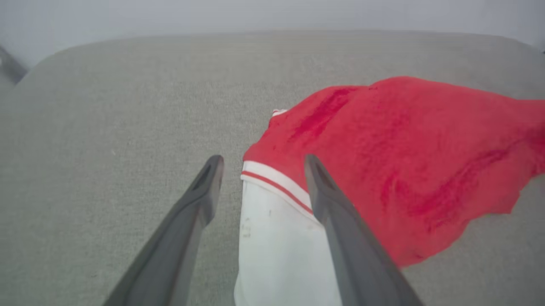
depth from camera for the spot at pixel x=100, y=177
Maybe 7.7 inches.

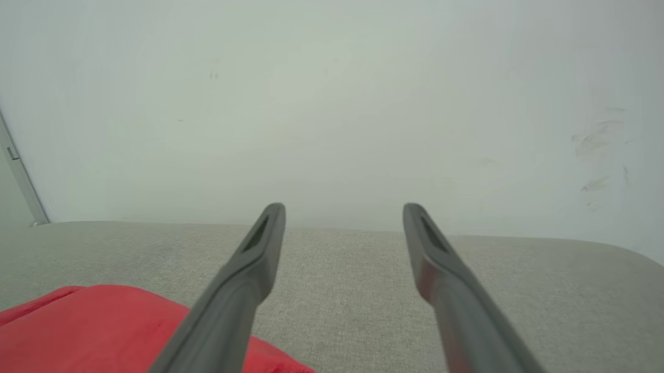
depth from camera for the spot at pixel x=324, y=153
Maybe 24.6 inches.

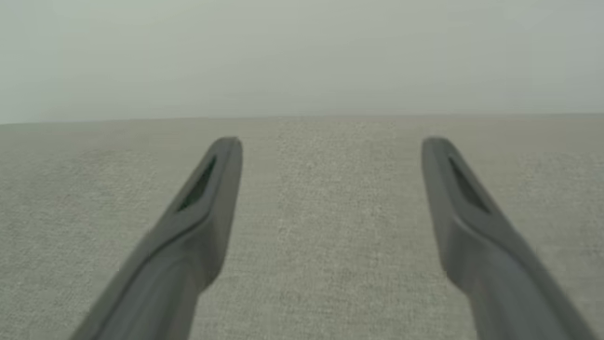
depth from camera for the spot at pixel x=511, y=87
Maybe 23.1 inches.

